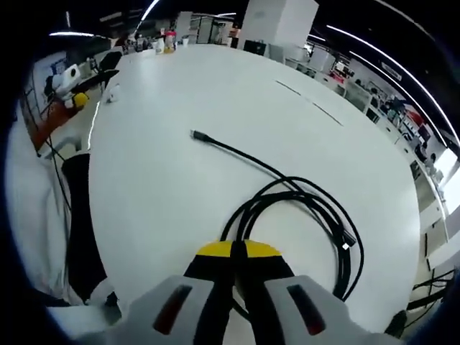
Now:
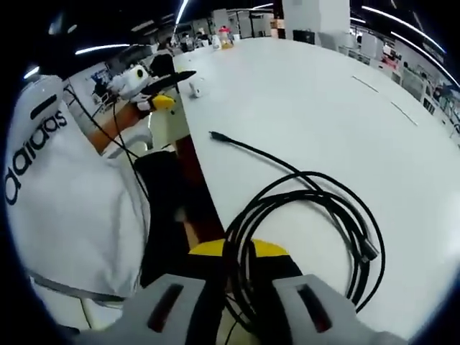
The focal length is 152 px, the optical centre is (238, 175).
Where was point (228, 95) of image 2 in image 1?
[136, 100]
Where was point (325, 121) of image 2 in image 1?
[212, 122]
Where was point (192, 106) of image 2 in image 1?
[106, 109]
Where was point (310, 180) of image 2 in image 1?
moved
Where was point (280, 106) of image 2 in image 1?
[173, 110]
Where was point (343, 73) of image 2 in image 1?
[270, 78]
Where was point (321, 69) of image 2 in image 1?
[245, 74]
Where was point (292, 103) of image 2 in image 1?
[186, 107]
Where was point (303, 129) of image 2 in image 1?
[183, 131]
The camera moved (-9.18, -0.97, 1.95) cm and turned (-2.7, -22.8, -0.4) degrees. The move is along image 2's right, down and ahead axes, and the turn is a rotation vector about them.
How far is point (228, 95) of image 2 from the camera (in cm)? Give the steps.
In image 1: (136, 100)
Lens distortion: too large to triangulate
Depth by eye ≈ 29.5 cm
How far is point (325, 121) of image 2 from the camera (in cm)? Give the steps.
In image 1: (212, 122)
Lens distortion: too large to triangulate
Depth by eye ≈ 21.0 cm
